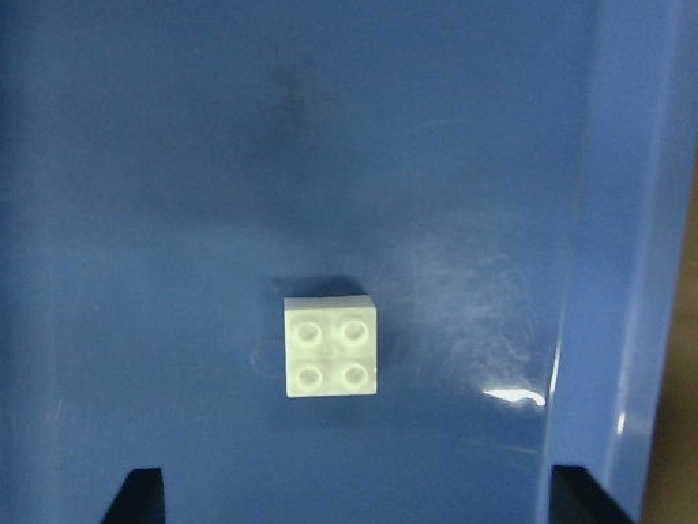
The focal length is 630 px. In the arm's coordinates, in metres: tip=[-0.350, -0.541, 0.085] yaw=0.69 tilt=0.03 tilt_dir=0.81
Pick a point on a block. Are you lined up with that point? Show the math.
Block: pixel (329, 330)
Going straight down, the gripper lands at: (340, 385)
Gap right in the picture ≈ -0.004 m
Gap up in the picture ≈ 0.020 m
Picture right, in the arm's axes = (cos(yaw), sin(yaw)) = (cos(0.69), sin(0.69)) = (0.771, 0.637)
Picture up, in the arm's axes = (-sin(yaw), cos(yaw)) = (-0.637, 0.771)
Move = gap right × picture right + gap up × picture up = -0.004 × (0.771, 0.637) + 0.020 × (-0.637, 0.771) = (-0.016, 0.013) m
New position = tip + move = (-0.350, -0.541) + (-0.016, 0.013) = (-0.366, -0.528) m
Distance to move = √((-0.016)² + 0.013²) = 0.021 m
Lined up (within 0.02 m)? 0.021 ≥ 0.02, so no
